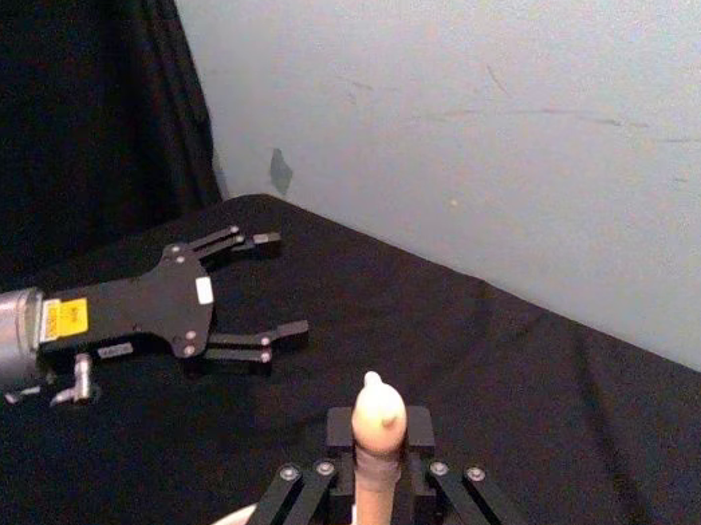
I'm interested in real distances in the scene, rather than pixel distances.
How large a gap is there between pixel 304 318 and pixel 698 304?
329 millimetres

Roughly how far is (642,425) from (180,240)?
0.581m

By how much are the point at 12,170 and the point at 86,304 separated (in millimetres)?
600

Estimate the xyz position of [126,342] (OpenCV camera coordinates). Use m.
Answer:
(-0.127, 0.045, 0.300)

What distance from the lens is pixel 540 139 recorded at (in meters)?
0.421

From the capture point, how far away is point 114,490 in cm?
36.0

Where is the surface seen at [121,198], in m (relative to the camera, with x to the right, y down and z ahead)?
(-0.386, -0.107, 0.887)

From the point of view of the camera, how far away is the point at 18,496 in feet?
1.194

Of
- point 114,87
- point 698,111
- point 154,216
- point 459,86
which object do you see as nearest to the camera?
point 698,111

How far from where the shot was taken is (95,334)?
294 millimetres

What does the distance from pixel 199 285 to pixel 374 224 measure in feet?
1.155

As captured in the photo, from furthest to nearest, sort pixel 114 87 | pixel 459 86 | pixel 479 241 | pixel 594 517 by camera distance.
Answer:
pixel 114 87 > pixel 479 241 > pixel 459 86 > pixel 594 517

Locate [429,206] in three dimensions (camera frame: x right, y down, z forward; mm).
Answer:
(84, -59, 557)

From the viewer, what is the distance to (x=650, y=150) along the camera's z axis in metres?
0.358

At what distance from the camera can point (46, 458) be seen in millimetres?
393

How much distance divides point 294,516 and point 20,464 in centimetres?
37.0

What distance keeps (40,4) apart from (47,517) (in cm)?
70.2

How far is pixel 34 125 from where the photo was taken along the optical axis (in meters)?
0.773

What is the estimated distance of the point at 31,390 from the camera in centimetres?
32.8

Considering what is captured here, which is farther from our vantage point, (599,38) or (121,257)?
(121,257)

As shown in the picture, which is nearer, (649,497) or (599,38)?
(649,497)

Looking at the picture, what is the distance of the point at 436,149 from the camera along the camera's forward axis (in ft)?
1.690

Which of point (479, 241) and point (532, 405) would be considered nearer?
point (532, 405)
